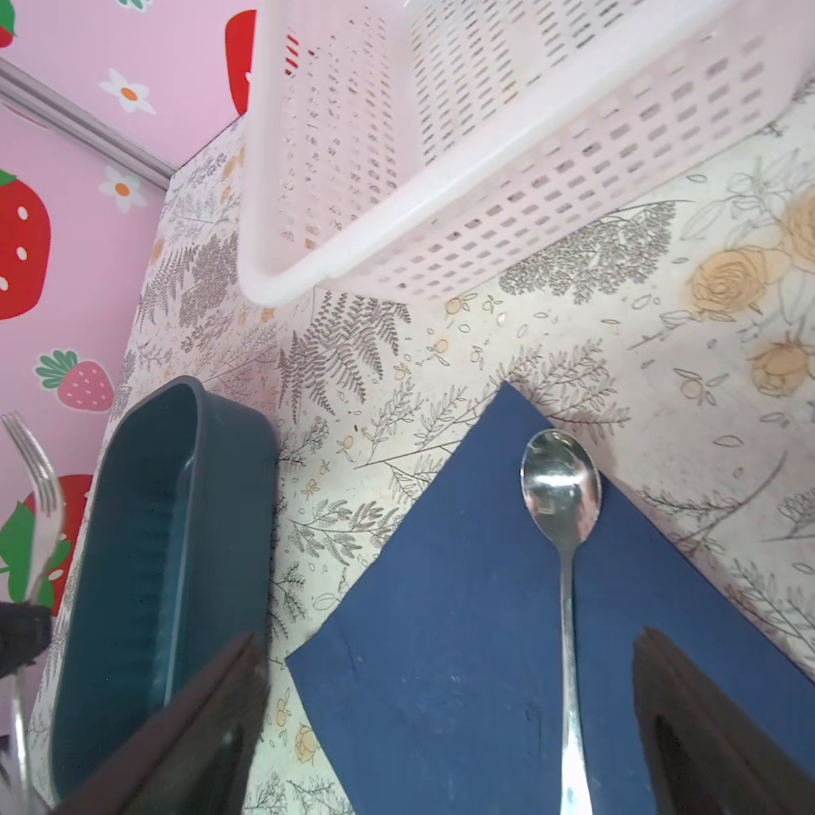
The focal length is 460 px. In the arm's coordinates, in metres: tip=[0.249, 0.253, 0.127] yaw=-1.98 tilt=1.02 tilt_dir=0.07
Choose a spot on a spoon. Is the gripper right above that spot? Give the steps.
Spoon: pixel (567, 546)
Spot straight below the gripper: (617, 628)
Gap right in the image ≈ -0.016 m
Gap up in the image ≈ 0.030 m
Image right, in the arm's axes = (cos(yaw), sin(yaw)) = (cos(-1.98), sin(-1.98)) = (-0.398, -0.917)
Image up, in the arm's axes = (-sin(yaw), cos(yaw)) = (0.917, -0.398)
Move = gap right · image right + gap up · image up = -0.016 · (-0.398, -0.917) + 0.030 · (0.917, -0.398) = (0.034, 0.003) m
New position = tip + move = (0.249, 0.253) + (0.034, 0.003) = (0.283, 0.256) m
Distance to move = √(0.034² + 0.003²) = 0.034 m
Lined up (within 0.02 m)? 0.034 ≥ 0.02, so no
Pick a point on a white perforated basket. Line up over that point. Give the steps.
White perforated basket: pixel (509, 198)
Spot straight below the gripper: (617, 628)
Gap right in the image ≈ -0.001 m
Gap up in the image ≈ 0.150 m
Image right, in the arm's axes = (cos(yaw), sin(yaw)) = (cos(-1.98), sin(-1.98)) = (-0.398, -0.917)
Image up, in the arm's axes = (-sin(yaw), cos(yaw)) = (0.917, -0.398)
Move = gap right · image right + gap up · image up = -0.001 · (-0.398, -0.917) + 0.150 · (0.917, -0.398) = (0.138, -0.059) m
New position = tip + move = (0.249, 0.253) + (0.138, -0.059) = (0.387, 0.194) m
Distance to move = √(0.138² + (-0.059)²) = 0.150 m
Lined up to begin with (within 0.02 m)? 0.150 ≥ 0.02, so no
